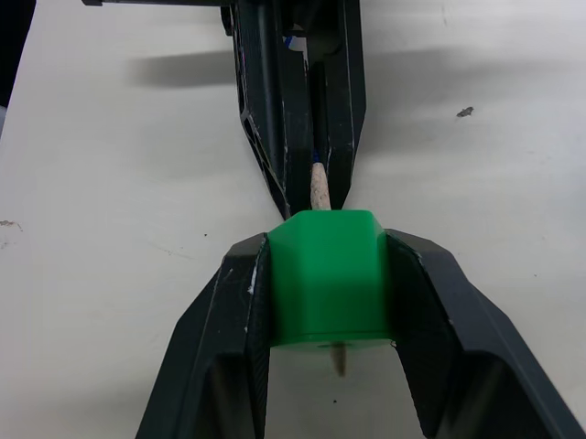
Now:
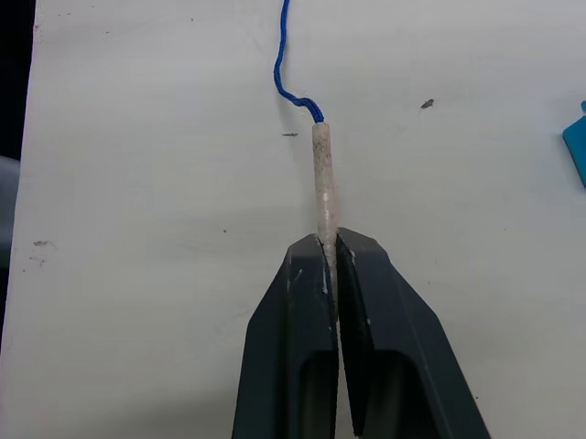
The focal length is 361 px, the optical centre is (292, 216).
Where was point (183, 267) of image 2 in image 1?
[151, 271]
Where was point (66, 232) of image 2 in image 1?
[35, 214]
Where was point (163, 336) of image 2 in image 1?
[115, 348]
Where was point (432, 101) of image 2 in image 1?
[471, 109]
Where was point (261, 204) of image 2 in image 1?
[250, 209]
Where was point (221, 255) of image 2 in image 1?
[195, 263]
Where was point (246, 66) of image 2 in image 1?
hidden
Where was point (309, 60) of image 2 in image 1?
hidden
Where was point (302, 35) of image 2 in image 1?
hidden
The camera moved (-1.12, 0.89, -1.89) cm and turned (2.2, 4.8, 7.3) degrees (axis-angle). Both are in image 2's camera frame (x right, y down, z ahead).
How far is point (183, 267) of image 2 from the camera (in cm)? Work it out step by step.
Same point in image 1: (151, 271)
Lens distortion: small
Corrected for the turn = (151, 271) rotated by (-2.2, -4.8, -7.3) degrees = (123, 308)
Shift in x = 123 - 183 = -60 px
Pixels from centre = 123 - 292 = -169 px
Depth = (focal length * move right - pixels from centre * move ahead) / shift = (361 * (-1.12) - (-169) * (-1.89)) / (-60) = (-404.32 - 319.41) / (-60) = -723.73 / (-60) = 12.1 cm
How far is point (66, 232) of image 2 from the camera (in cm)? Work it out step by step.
Same point in image 1: (35, 214)
Lens distortion: small
Corrected for the turn = (35, 214) rotated by (-2.2, -4.8, -7.3) degrees = (-11, 265)
Shift in x = -11 - 66 = -77 px
Pixels from centre = -11 - 292 = -303 px
Depth = (focal length * move right - pixels from centre * move ahead) / shift = (361 * (-1.12) - (-303) * (-1.89)) / (-77) = (-404.32 - 572.67) / (-77) = -976.99 / (-77) = 12.7 cm
